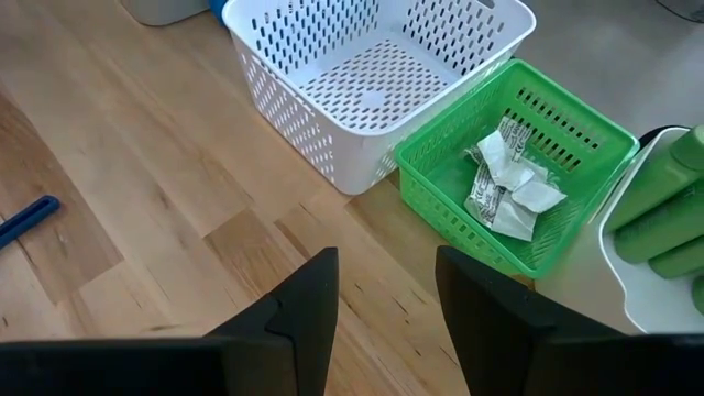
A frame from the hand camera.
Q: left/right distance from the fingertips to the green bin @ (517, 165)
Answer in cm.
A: right: 11.7
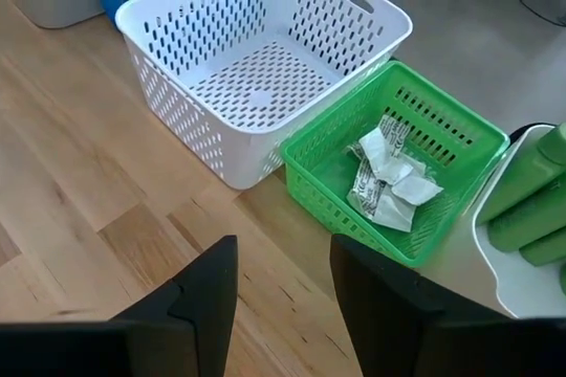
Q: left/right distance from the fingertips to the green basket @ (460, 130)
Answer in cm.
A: right: 15.8
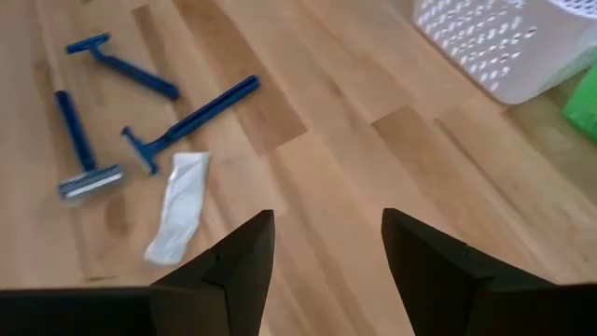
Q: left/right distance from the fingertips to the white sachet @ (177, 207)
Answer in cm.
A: left: 10.1
